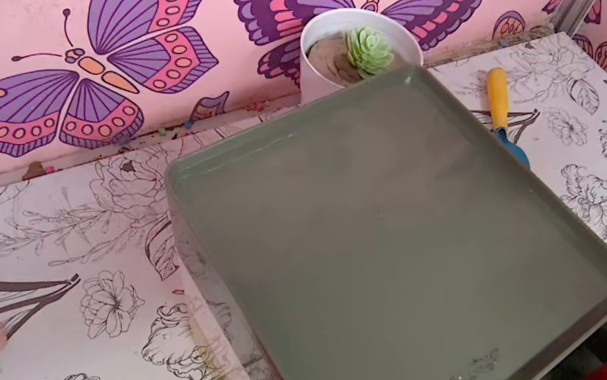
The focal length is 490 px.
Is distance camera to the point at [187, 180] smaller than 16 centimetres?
No.
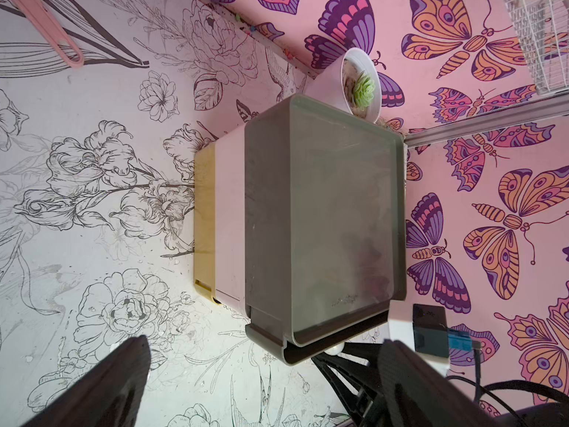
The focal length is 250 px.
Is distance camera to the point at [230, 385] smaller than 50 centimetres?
Yes.
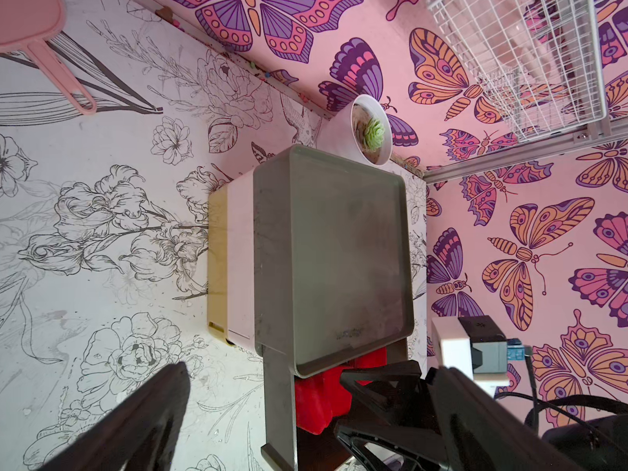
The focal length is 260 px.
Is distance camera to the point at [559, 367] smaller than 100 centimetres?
Yes.
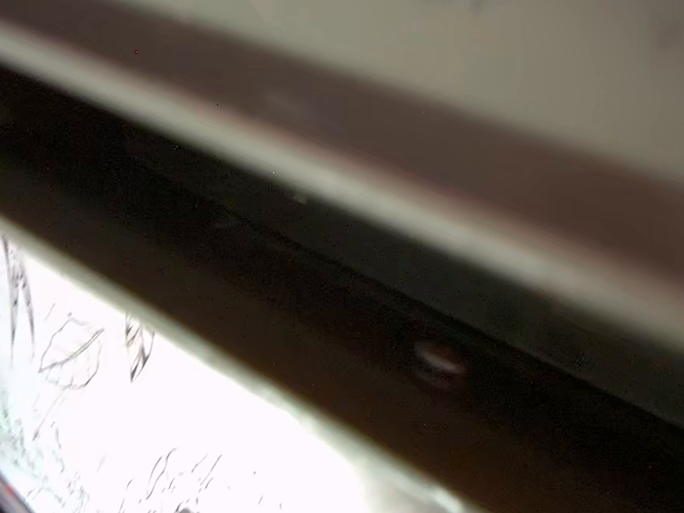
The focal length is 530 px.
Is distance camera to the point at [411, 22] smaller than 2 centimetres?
No.
